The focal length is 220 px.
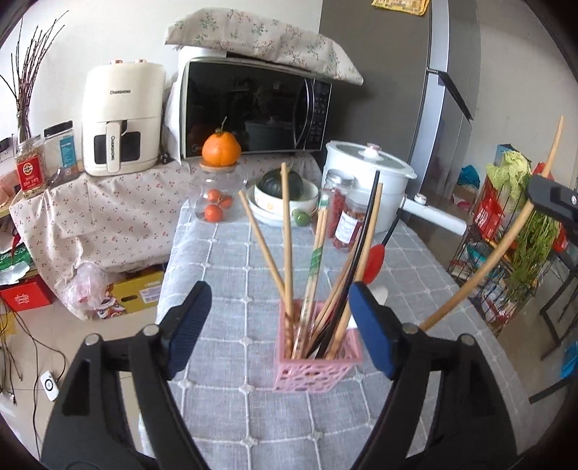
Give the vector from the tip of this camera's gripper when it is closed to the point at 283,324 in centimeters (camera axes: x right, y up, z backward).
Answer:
(0.4, -5.5, -6.1)

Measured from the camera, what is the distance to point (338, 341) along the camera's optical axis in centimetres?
19.1

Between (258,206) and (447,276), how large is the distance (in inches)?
19.10

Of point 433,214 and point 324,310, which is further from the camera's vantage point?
point 433,214

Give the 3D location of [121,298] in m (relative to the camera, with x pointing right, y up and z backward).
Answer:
(-0.462, -0.208, -0.509)

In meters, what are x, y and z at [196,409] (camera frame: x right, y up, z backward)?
(-0.091, -0.201, -0.171)

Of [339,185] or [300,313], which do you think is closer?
[300,313]

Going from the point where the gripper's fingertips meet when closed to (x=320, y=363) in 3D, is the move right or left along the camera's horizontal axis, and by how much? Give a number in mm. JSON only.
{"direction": "right", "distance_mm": 35}

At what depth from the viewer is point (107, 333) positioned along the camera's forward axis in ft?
1.521

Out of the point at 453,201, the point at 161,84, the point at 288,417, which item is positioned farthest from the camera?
the point at 453,201

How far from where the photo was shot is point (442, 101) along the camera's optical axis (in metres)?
0.456

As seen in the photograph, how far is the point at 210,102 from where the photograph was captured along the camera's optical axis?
0.444 metres

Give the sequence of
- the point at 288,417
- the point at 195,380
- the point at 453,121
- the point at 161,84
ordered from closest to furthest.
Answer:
the point at 288,417, the point at 195,380, the point at 161,84, the point at 453,121

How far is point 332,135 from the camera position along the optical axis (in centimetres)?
86.6

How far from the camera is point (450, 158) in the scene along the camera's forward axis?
0.738m

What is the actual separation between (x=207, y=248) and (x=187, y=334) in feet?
1.133

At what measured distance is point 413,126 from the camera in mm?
572

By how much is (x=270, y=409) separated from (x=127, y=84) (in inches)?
25.65

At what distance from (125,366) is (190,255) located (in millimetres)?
342

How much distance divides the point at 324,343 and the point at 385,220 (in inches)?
15.77

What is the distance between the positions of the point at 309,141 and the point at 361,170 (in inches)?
11.38

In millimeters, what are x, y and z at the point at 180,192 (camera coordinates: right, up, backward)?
(-270, 94, -560)

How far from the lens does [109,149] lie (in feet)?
1.168

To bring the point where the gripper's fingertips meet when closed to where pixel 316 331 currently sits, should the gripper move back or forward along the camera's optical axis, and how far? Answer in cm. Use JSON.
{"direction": "forward", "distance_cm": 7.8}

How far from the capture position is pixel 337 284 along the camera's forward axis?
215 mm

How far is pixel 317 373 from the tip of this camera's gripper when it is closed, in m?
0.123
